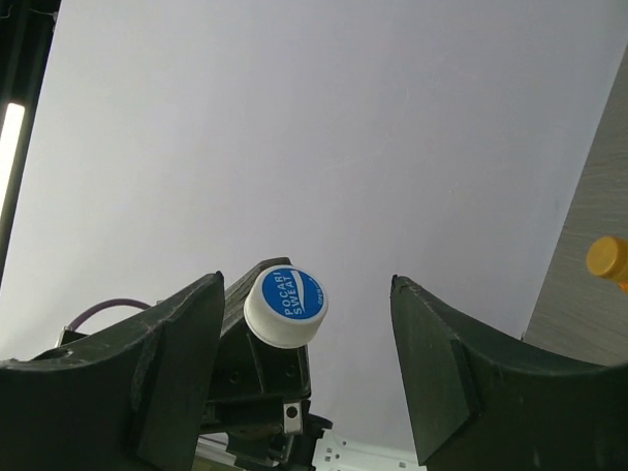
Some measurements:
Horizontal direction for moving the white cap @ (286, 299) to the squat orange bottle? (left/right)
Right
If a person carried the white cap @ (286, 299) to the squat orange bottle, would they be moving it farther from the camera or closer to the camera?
Farther
